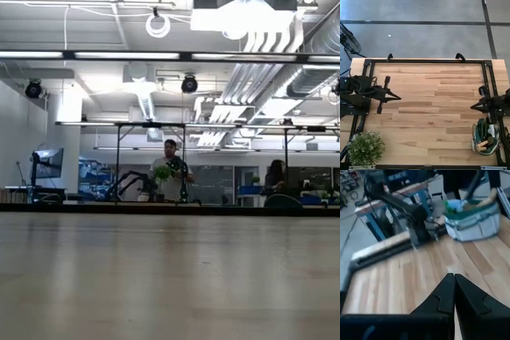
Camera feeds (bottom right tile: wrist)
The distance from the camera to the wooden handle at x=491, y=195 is 0.573 m.
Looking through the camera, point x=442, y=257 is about 0.639 m away.
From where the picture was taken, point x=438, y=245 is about 0.713 m away.
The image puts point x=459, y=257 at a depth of 0.600 m.
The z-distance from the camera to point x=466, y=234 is 0.636 m.
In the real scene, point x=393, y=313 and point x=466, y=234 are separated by 0.391 m, point to point.
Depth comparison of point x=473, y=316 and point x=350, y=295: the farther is point x=350, y=295.
